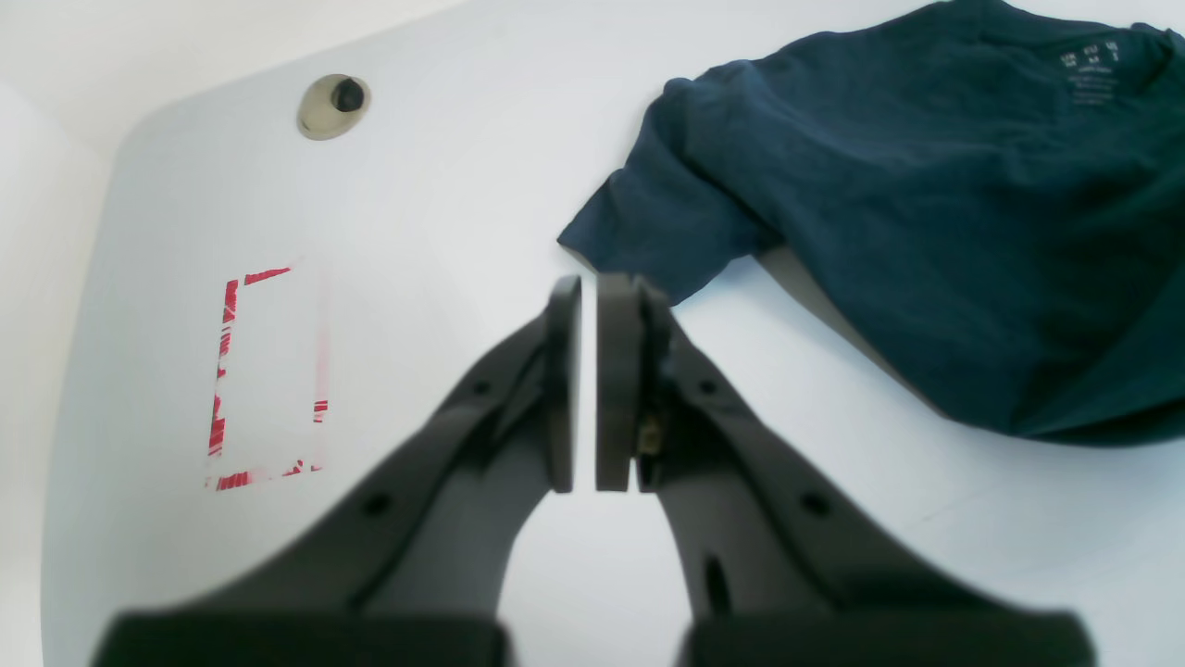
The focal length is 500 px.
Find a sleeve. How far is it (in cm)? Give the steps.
Position in the image: (660, 228)
Edges: (627, 158), (760, 250)
Size in pixels = sqrt((760 - 627)^2 + (250 - 158)^2) = 162 px
Actual size ≈ 10.2 cm
Distance = focal length * actual size / size in pixels = 500 * 10.2 / 162 = 31.5 cm
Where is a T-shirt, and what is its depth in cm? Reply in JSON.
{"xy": [944, 144], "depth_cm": 28.3}
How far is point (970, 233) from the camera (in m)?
0.261
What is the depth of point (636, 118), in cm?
35.7
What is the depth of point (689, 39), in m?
0.373
